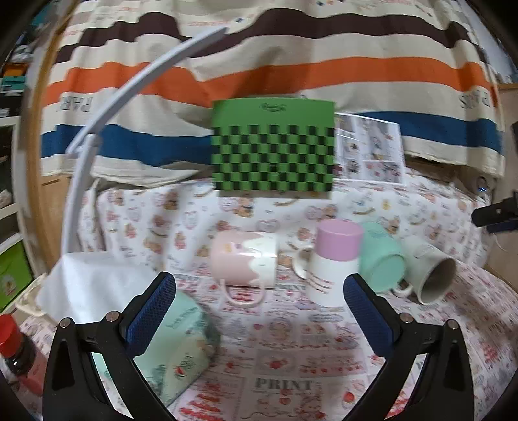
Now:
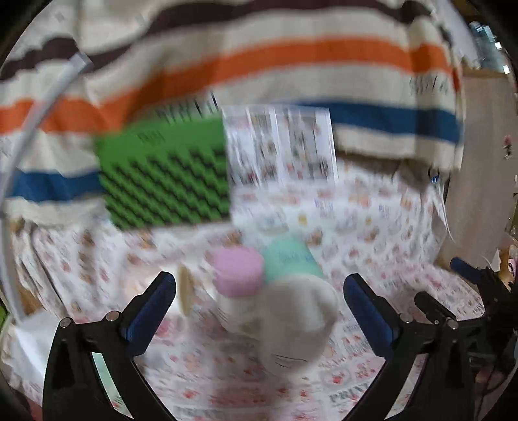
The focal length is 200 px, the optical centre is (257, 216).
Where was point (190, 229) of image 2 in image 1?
[291, 200]
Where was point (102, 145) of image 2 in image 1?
[221, 105]
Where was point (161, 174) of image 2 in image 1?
[278, 139]
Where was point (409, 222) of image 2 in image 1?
[463, 225]
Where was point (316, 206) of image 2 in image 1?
[396, 193]
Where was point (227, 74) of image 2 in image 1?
[316, 79]
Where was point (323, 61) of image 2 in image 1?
[391, 78]
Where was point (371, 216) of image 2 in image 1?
[436, 211]
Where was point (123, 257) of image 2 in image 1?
[211, 222]
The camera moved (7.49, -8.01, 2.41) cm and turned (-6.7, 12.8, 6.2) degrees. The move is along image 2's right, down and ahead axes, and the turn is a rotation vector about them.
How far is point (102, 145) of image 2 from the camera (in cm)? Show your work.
Match in image 1: (221, 105)
Lens distortion: too large to triangulate
Depth ≈ 17.9 cm
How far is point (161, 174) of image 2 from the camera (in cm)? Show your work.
Match in image 1: (278, 139)
Lens distortion: too large to triangulate
Depth ≈ 21.4 cm
